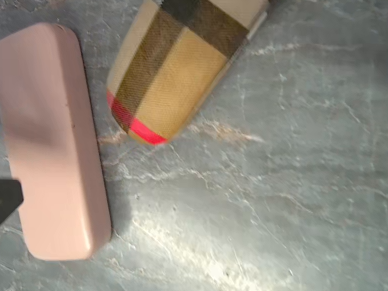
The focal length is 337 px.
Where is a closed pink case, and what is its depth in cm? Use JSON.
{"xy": [50, 142], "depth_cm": 24.1}
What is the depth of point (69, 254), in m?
0.244
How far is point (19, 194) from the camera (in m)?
0.195
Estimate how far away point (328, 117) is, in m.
0.189
